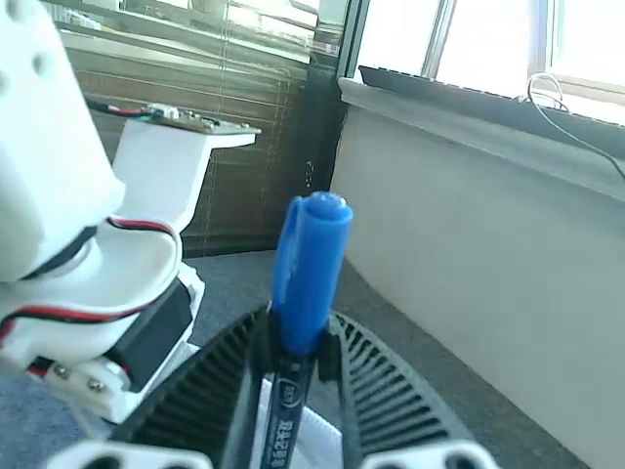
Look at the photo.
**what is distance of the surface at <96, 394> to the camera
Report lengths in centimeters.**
Approximately 13.8 centimeters

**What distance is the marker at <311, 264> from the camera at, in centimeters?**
Approximately 10.3 centimeters

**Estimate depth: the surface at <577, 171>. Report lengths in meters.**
Approximately 0.383 meters

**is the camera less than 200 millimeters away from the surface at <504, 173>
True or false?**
False

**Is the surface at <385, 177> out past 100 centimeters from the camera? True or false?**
False

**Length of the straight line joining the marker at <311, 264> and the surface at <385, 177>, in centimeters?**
Approximately 54.4 centimeters

